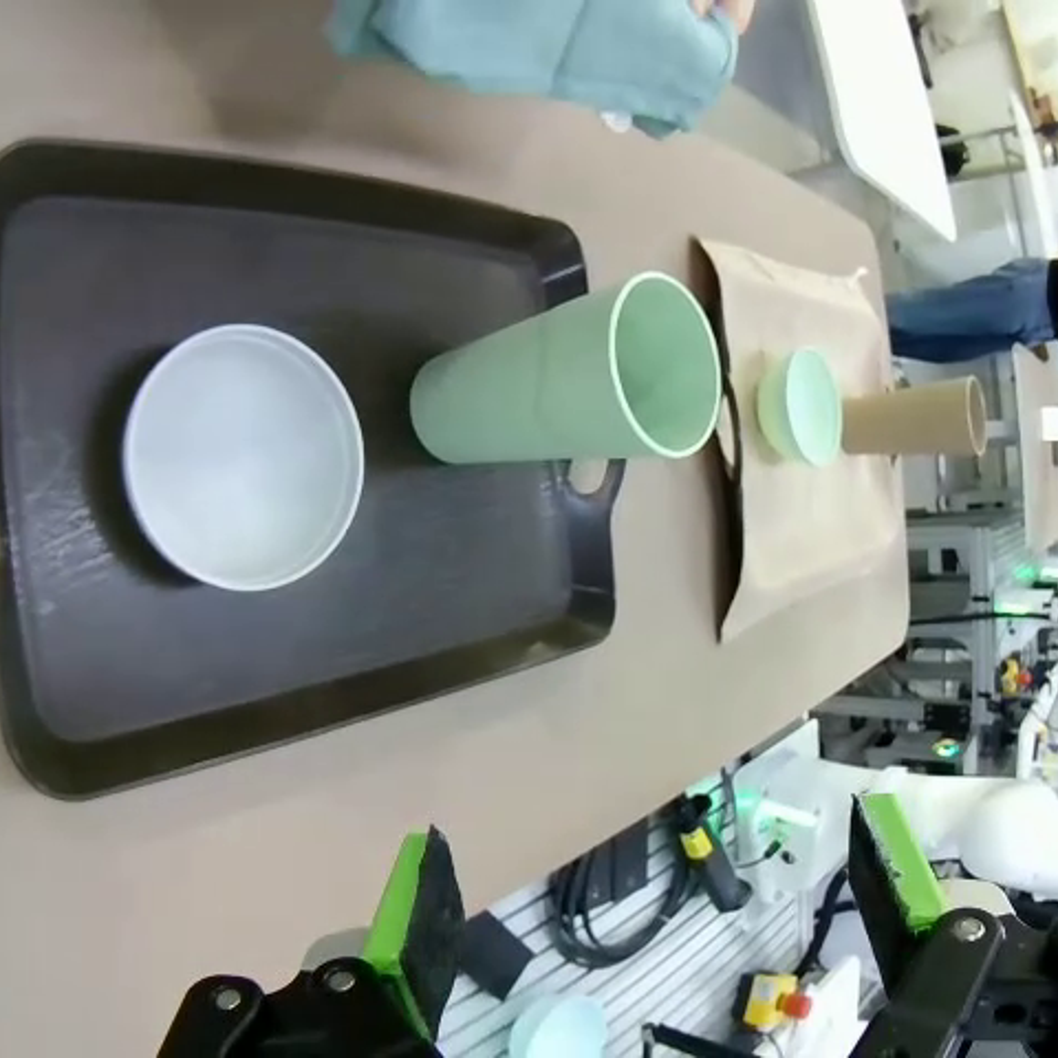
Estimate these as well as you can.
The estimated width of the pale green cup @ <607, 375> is 3 inches.
